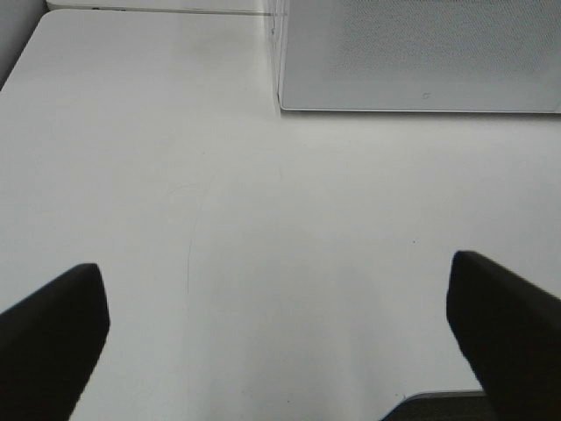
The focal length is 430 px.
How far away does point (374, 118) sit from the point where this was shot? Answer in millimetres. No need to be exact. 551 millimeters
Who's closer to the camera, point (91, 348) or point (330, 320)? Point (91, 348)
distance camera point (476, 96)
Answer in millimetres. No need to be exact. 531 millimeters
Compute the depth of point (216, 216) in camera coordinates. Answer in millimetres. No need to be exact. 438 millimeters
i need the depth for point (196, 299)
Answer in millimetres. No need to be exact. 377 millimeters
